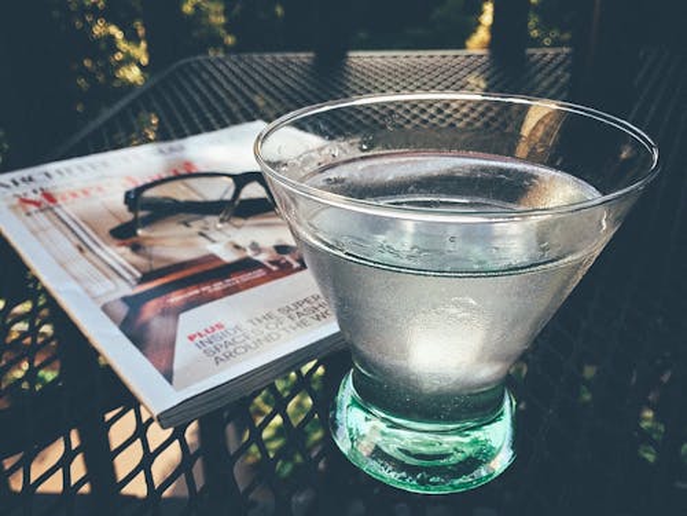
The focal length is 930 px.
A ruler laid along the green glass base would read about 0.057m.
At full length, the glass rim measures close to 0.109m.
Of the black eyeglass frame and the green glass base, the lower depth value goes to the green glass base.
The glass rim seen at column 454, row 212 lies at a distance from the green glass base seen at column 422, row 446 of about 0.087m.
